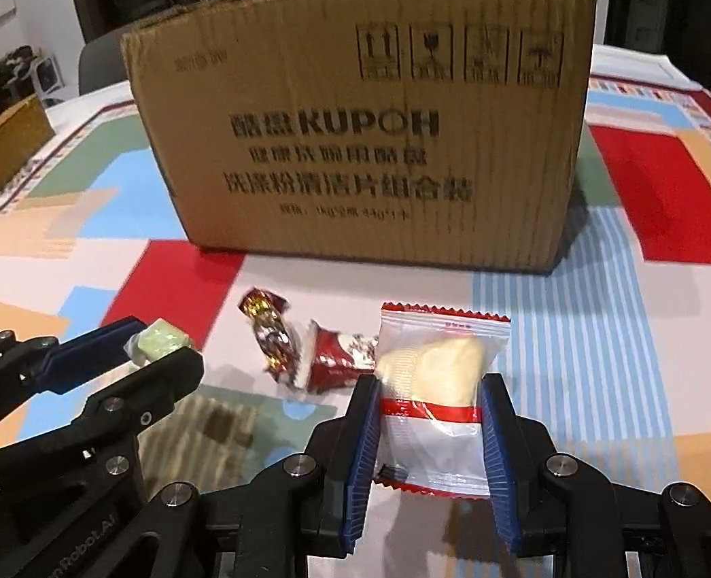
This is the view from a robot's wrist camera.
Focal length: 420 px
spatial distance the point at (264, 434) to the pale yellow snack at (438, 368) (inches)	4.1
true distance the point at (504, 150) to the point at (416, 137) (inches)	1.5
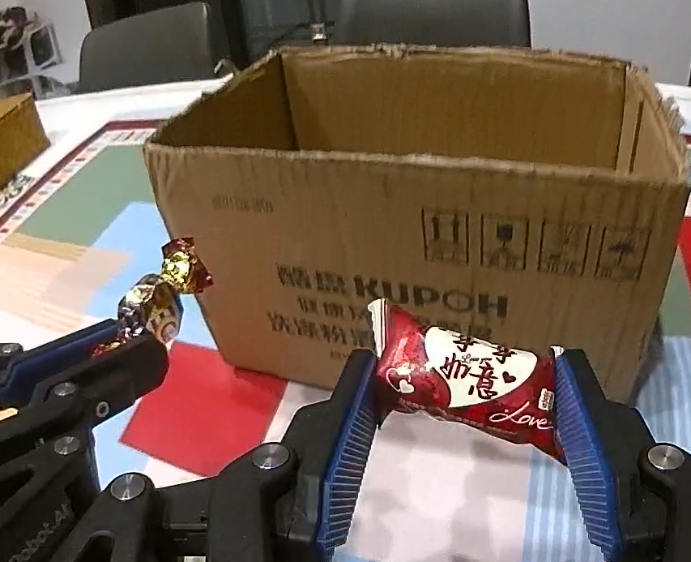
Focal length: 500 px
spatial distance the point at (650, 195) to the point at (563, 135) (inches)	5.9
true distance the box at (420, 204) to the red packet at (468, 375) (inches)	3.0
